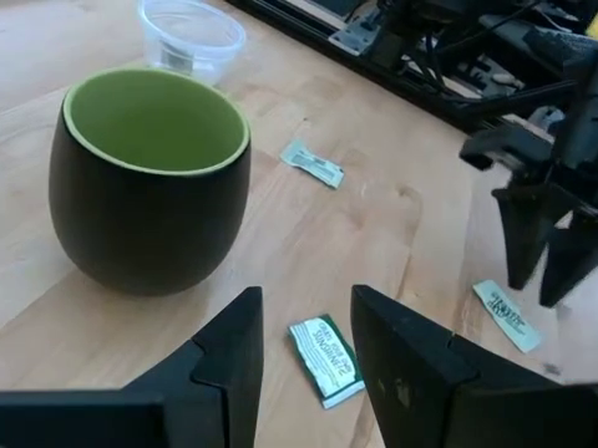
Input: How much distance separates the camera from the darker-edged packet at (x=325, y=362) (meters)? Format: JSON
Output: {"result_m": 0.248}
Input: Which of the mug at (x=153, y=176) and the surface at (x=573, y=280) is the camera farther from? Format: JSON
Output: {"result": "surface at (x=573, y=280)"}
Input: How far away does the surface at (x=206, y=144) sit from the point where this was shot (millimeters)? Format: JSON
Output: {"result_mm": 222}
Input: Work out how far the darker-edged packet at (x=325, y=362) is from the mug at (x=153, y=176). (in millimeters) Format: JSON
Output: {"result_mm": 156}
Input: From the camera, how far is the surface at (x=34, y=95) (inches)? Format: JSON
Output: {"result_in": 12.4}
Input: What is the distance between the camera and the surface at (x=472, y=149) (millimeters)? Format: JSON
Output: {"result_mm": 311}
